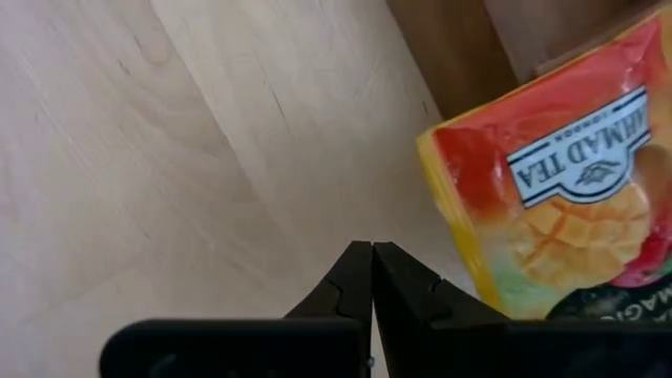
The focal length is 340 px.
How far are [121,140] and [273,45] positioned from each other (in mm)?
61

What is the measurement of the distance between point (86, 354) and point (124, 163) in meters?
0.07

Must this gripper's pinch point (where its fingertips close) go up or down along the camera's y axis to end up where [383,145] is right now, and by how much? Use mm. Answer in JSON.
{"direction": "up", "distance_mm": 35}

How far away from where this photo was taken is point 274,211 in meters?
0.12

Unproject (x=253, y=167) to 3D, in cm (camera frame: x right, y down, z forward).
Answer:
(-3.0, -0.8, 12.0)

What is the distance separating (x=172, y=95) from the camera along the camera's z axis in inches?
4.53

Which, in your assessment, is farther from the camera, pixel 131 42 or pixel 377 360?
pixel 377 360

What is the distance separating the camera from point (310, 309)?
6.1cm

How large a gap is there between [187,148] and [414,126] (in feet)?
0.27

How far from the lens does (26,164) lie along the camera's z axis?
113mm

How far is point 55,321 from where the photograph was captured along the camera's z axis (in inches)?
4.73

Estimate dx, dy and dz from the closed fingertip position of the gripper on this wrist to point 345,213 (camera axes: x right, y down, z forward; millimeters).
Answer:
(-8, -10, 16)

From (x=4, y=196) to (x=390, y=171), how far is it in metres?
0.13

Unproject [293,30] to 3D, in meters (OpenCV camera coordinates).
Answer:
(-0.015, -0.055, 0.116)

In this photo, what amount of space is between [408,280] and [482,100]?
7.8 cm

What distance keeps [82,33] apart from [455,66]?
0.415 feet

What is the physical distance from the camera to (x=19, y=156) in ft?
0.37

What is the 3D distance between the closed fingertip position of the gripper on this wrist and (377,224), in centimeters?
1.9

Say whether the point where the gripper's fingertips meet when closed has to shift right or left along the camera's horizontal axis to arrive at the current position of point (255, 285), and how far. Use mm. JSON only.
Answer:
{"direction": "left", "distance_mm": 41}

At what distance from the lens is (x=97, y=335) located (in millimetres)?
122

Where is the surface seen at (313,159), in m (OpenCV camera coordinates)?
(-0.009, -0.011, 0.122)

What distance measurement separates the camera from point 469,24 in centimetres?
12.0

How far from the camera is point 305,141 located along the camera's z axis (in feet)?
0.40
